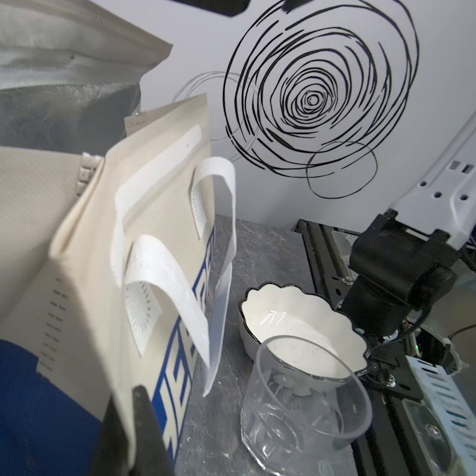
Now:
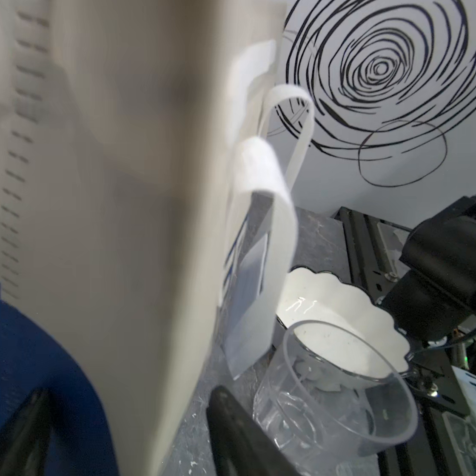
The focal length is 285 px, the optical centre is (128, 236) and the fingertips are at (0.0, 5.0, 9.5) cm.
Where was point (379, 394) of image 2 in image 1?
[345, 393]
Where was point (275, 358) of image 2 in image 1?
[253, 374]
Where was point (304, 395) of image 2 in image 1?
[281, 407]
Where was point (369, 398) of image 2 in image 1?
[338, 397]
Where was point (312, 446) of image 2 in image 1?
[294, 451]
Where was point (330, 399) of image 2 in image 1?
[306, 403]
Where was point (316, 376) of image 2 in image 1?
[291, 384]
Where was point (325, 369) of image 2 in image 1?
[297, 377]
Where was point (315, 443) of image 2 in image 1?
[296, 448]
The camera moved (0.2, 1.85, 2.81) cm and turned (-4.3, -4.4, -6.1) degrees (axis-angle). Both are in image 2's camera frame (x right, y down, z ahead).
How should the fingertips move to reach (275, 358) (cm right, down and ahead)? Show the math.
Match in image 1: (253, 374)
Lens distortion: small, but non-square pixels can throw off triangulation
Depth by eye: about 22.8 cm
Right of the camera: about 11.8 cm
Down from the camera: about 9.2 cm
From the fingertips = (right, down, depth) - fingertips = (11.8, 9.2, 22.8) - (0.0, 5.0, 9.5) = (11.8, 4.2, 13.3) cm
Is that point where the fingertips would close? no
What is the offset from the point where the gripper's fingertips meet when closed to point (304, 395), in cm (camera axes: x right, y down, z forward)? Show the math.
Match in image 1: (281, 407)
Lens distortion: small
Without the rotation = (281, 407) rotated by (4.3, 4.4, 6.1) degrees = (285, 402)
Disparity in x = 285 - 304 = -19 px
Pixels from centre = 285 - 128 = 157 px
Depth = (focal length * move right - pixels from centre * move ahead) / disparity = (285 * 0.2 - 157 * 2.81) / (-19) = (57 - 441.17) / (-19) = -384.17 / (-19) = 20.2 cm
Right of the camera: about 12.6 cm
Down from the camera: about 10.6 cm
From the fingertips = (right, down, depth) - fingertips = (12.6, 10.6, 20.2) - (0.0, 5.0, 9.5) = (12.6, 5.6, 10.7) cm
Is that point where the fingertips would close? no
